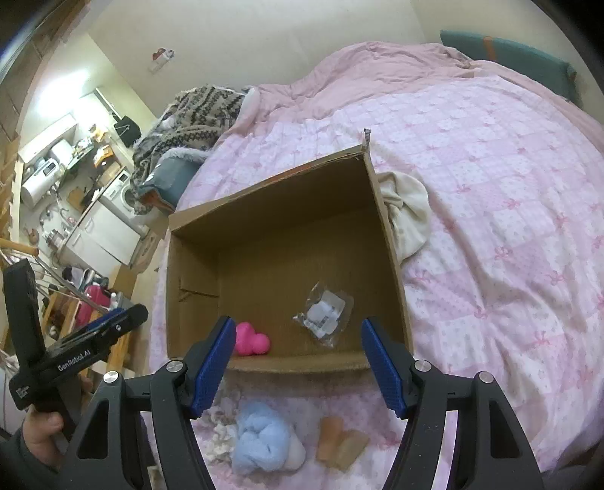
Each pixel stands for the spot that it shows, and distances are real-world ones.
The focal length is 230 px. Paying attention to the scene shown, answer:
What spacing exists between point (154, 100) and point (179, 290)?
1839 millimetres

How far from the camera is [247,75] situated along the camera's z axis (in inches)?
46.35

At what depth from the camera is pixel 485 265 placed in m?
0.215

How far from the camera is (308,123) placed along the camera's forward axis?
755 millimetres

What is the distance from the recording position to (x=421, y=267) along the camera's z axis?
0.268 m

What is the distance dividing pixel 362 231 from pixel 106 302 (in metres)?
2.108

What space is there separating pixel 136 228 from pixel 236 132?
2383 mm

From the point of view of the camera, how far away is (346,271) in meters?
0.279

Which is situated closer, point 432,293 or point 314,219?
point 432,293

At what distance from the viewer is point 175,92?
1190mm

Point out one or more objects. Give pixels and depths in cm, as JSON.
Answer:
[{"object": "box", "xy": [287, 226], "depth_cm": 32.6}, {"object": "bag", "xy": [325, 315], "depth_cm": 26.5}, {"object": "cream cloth", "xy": [408, 215], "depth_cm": 28.8}, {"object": "pink toy", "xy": [251, 339], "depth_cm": 28.3}]

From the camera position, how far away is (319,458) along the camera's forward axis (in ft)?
0.561

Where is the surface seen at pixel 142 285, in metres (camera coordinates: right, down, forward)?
(-1.430, 0.220, 1.750)

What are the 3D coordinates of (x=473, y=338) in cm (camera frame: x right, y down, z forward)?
(18.1, 8.1, 18.3)

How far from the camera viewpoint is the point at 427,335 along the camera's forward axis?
8.42 inches

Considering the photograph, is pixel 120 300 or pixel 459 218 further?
pixel 120 300

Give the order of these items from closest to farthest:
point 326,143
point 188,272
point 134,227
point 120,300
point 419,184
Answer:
point 419,184 → point 188,272 → point 326,143 → point 120,300 → point 134,227

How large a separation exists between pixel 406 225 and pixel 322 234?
0.371ft
